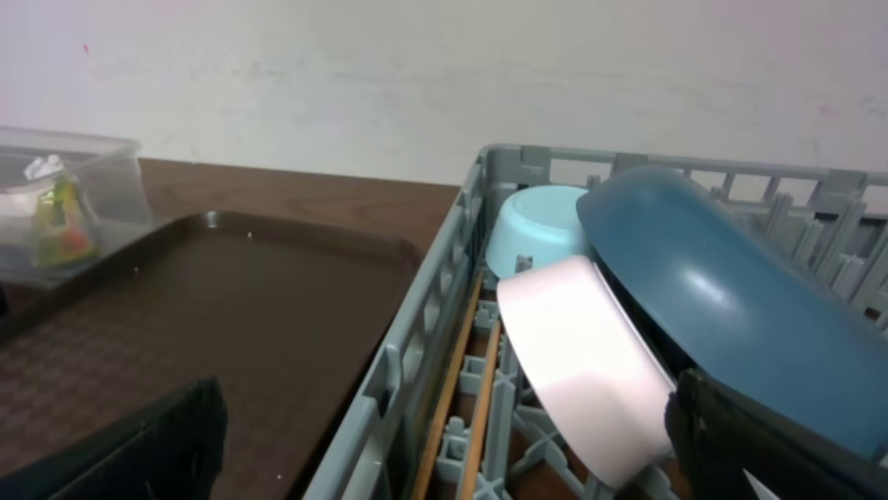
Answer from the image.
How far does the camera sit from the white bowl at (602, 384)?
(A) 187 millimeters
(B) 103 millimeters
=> A
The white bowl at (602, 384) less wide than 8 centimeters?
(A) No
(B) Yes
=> B
